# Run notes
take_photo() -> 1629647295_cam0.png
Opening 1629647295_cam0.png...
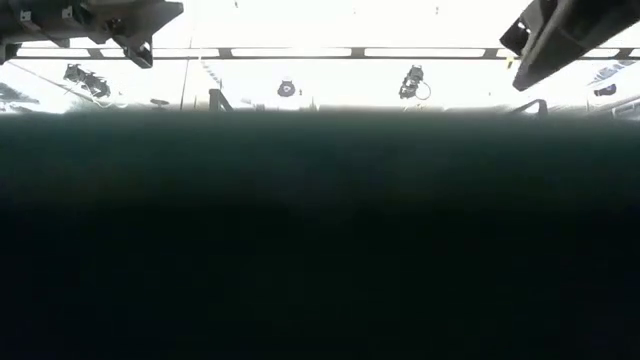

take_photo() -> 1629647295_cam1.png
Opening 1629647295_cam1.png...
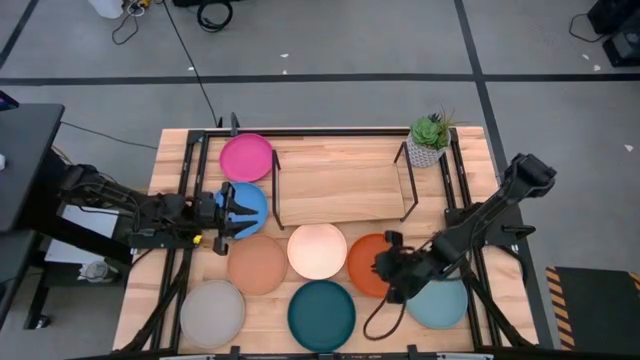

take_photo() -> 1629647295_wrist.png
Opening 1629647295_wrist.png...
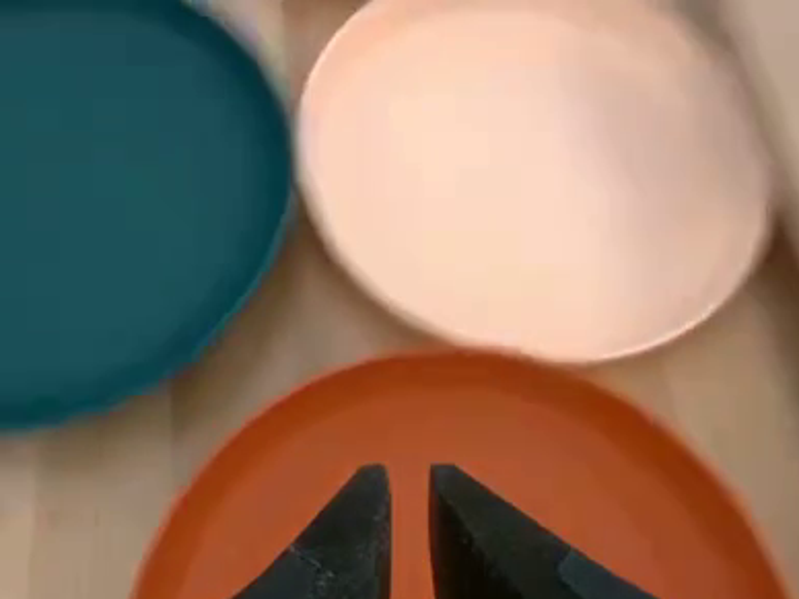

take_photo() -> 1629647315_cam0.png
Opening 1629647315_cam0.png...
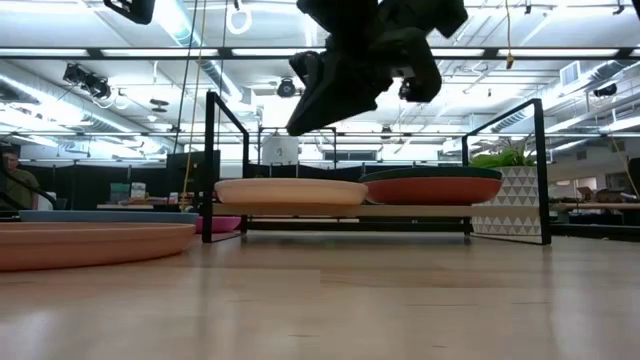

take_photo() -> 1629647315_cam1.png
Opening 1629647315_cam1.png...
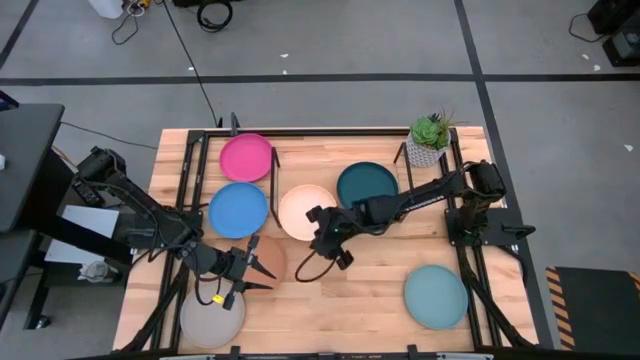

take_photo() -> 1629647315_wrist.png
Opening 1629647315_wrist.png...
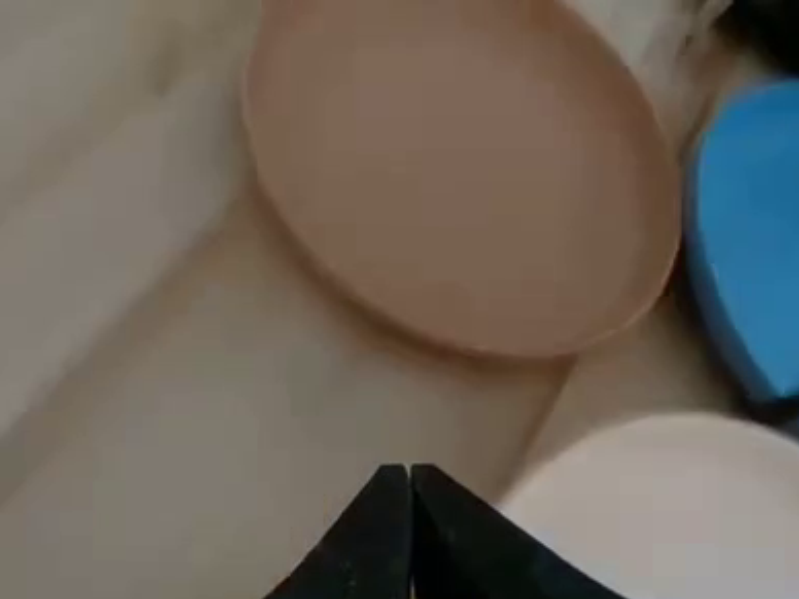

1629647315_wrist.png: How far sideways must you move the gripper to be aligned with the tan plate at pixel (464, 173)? 3.3cm to the right
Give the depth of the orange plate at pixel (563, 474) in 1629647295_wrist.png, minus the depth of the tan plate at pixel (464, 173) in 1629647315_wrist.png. -3.4cm
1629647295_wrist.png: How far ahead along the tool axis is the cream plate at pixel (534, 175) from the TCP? approx. 17.7cm
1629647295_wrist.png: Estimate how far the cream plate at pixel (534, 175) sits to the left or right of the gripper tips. 6.1cm to the right
